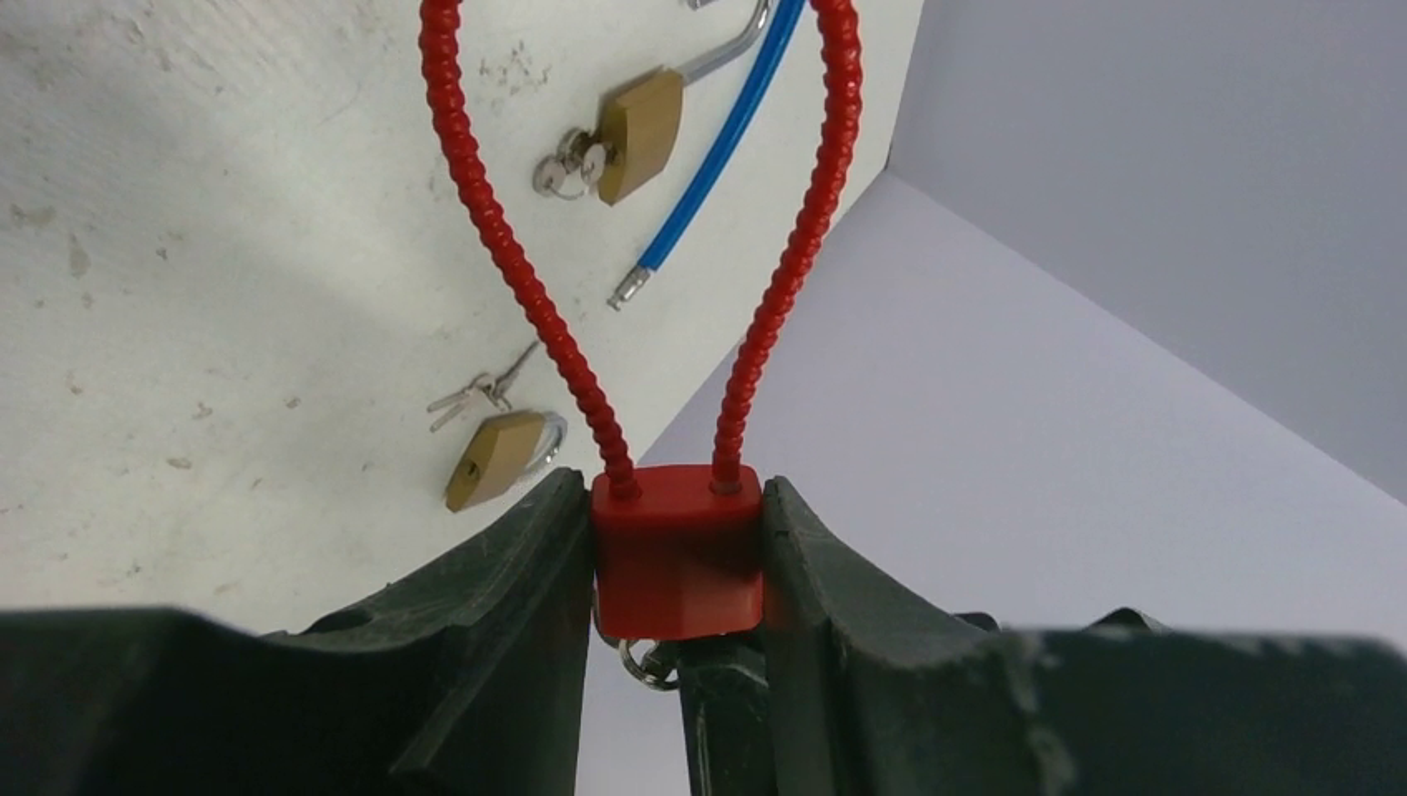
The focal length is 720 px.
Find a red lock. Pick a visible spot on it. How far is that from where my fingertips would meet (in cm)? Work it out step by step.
Where the fingertips would meet: pixel (674, 488), depth ≈ 14.9 cm
Red lock: pixel (676, 538), depth ≈ 13.0 cm
Ahead = object depth - fingertip depth = 13.0 - 14.9 = -1.9 cm
Right of the fingertips ≈ 0.1 cm
Down from the fingertips ≈ 0.7 cm
Total distance = sqrt(ahead^2 + right^2 + down^2) = sqrt((-1.9)^2 + 0.1^2 + 0.7^2) = 2.0 cm
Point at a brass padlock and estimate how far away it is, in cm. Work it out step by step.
Location: (515, 443)
Opposite edges: (447, 488), (558, 415)
Size in the image = sqrt((558 - 447)^2 + (488 - 415)^2) = 133 px
True size ≈ 8.9 cm
Distance = focal length * true size / size in the image = 720 * 8.9 / 133 = 48.2 cm
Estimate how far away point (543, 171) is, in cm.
32.1
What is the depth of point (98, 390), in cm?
21.9
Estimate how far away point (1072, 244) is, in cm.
76.1
